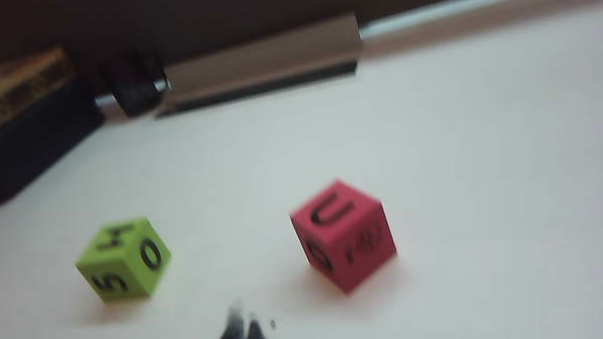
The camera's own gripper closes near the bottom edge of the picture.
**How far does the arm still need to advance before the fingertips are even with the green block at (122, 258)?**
21.9 centimetres in the pointing direction.

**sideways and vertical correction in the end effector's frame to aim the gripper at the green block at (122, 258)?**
You'd move 13.5 centimetres left and 19.6 centimetres down.

